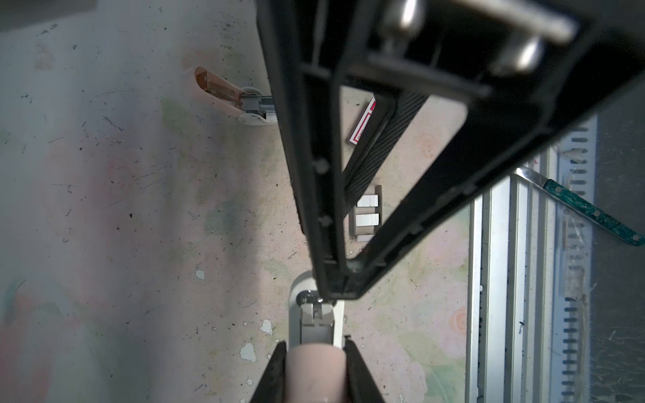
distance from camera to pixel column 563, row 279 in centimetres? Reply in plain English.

The camera is separated from pixel column 563, row 279 by 25.2 cm.

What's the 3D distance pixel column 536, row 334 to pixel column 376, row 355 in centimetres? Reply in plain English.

The vector from pixel column 536, row 334 to pixel column 376, row 355 has a length of 18.2 cm.

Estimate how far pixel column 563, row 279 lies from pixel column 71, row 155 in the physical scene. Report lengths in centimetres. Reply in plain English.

A string stretched from pixel column 71, row 155 to pixel column 563, row 279 would measure 57.3 cm.

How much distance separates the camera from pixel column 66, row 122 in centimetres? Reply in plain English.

The z-distance from the camera to pixel column 66, row 122 is 25.9 cm.

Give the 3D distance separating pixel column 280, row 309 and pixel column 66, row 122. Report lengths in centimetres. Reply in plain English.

Taking depth into account, pixel column 280, row 309 and pixel column 66, row 122 are 31.7 cm apart.

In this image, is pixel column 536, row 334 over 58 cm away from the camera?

no

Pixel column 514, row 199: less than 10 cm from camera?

no

